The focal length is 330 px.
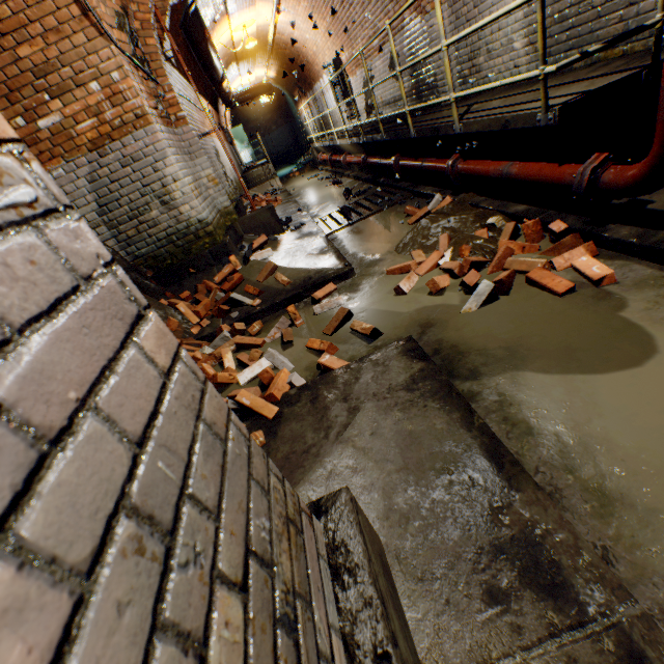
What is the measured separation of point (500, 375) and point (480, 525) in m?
0.96

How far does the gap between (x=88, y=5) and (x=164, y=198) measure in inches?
73.0

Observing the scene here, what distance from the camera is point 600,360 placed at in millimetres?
1798

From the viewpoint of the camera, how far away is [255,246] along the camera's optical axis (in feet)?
15.8

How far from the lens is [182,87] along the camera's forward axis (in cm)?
714

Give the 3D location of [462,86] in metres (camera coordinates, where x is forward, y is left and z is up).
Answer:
(5.54, -2.17, 4.09)

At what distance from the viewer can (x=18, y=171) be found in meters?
0.44

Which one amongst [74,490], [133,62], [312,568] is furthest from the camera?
[133,62]

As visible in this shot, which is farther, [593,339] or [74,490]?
[593,339]

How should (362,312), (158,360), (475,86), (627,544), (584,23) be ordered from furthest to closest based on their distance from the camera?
(475,86), (584,23), (362,312), (627,544), (158,360)

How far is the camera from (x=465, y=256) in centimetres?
297

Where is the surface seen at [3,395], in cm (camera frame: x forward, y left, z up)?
(30, 29, -6)

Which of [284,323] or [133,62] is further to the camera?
[133,62]

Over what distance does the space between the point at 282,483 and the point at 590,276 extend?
2.49 metres

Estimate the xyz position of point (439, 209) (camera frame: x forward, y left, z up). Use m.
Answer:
(4.30, -1.39, 1.59)

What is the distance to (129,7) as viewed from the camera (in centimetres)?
432

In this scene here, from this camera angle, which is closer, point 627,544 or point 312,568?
point 312,568

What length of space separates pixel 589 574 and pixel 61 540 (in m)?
1.43

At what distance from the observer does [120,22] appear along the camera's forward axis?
3807 millimetres

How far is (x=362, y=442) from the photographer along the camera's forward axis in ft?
5.65

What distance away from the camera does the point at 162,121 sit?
4438 mm

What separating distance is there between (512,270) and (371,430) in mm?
1861

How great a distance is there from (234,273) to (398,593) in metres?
4.19
